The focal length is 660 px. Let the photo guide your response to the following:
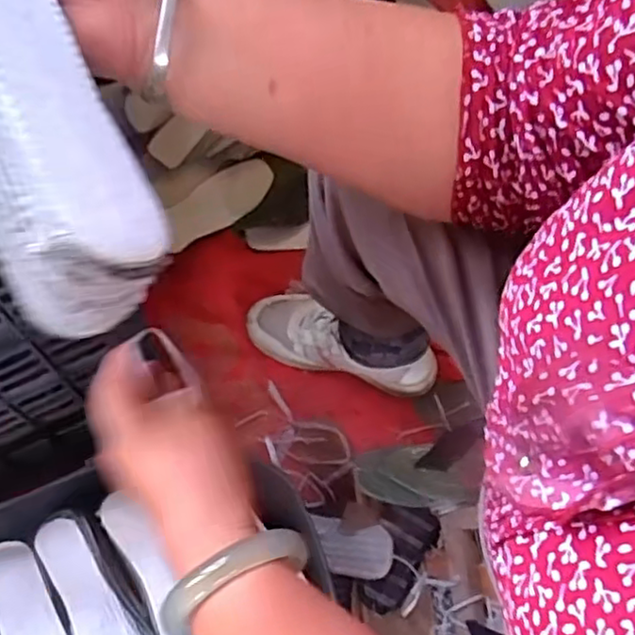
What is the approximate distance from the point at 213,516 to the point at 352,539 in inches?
18.20

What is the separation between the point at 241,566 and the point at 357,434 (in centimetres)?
53.2

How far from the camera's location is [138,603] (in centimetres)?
62.4

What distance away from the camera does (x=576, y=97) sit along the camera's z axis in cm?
31.2

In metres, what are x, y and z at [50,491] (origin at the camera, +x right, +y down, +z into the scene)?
(-0.252, 0.166, 0.606)

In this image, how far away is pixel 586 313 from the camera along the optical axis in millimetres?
274

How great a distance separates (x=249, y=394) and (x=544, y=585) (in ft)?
1.920

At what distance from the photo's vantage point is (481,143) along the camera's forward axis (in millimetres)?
350

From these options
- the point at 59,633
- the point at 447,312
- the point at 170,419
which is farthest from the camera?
the point at 59,633

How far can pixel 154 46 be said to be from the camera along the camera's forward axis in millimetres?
328

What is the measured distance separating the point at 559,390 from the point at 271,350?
0.603m

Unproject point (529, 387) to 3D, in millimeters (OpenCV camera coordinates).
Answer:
(85, 29, 265)

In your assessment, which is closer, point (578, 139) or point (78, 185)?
point (78, 185)

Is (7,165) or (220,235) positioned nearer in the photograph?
(7,165)

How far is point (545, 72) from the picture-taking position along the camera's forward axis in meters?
0.325

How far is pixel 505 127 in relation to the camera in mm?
348

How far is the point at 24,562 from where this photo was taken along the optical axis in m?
0.631

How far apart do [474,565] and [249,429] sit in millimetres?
308

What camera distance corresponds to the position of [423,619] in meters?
0.708

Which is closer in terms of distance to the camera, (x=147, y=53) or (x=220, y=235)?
(x=147, y=53)

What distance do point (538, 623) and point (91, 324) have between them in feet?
0.710

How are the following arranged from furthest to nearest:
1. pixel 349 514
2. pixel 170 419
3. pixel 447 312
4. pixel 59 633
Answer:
pixel 349 514
pixel 59 633
pixel 447 312
pixel 170 419

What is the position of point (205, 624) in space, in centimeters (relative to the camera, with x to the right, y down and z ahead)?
(-4.8, 13.1, 26.8)
